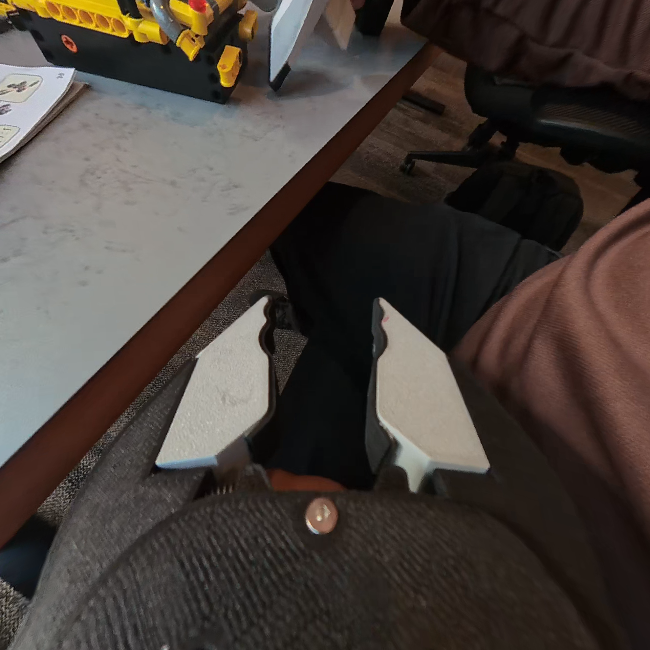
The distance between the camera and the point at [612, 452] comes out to 98 mm.
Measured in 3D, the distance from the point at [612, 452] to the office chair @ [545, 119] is 275 mm.
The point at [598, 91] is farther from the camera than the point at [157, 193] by 109 mm.
